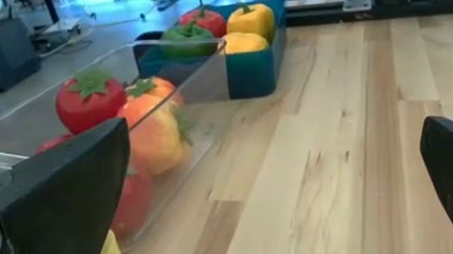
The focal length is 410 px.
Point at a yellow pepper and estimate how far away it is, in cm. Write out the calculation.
Pixel: (252, 18)
Endpoints: (231, 15), (274, 24)
Apparent size = √((274 − 231)² + (24 − 15)²) = 44 px
True size ≈ 6.8 cm
Distance from the camera = focal length × true size / apparent size = 410 × 6.8 / 44 = 63.4 cm
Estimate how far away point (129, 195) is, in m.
0.335
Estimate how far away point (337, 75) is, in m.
0.545
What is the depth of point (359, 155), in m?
0.383
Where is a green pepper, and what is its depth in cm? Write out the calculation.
Pixel: (185, 33)
Endpoints: (172, 42), (214, 36)
Apparent size = √((214 − 172)² + (42 − 36)²) = 42 px
True size ≈ 6.1 cm
Distance from the camera = focal length × true size / apparent size = 410 × 6.1 / 42 = 59.5 cm
